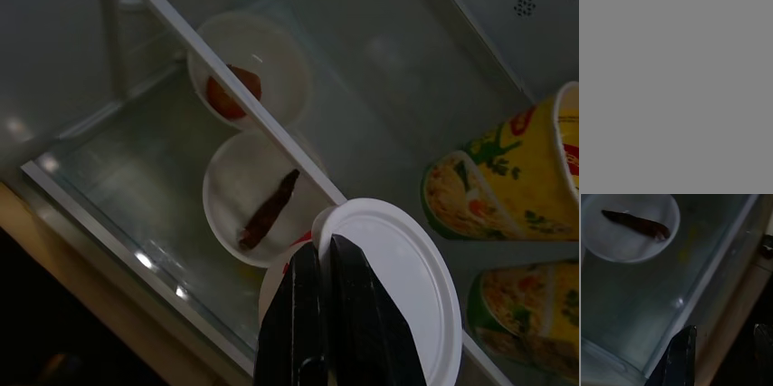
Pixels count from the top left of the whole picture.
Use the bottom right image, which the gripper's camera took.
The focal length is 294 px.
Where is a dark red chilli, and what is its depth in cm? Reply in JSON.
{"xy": [628, 220], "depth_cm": 44.0}
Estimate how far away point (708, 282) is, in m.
0.43
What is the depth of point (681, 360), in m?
0.08
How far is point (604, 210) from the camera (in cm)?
43.4
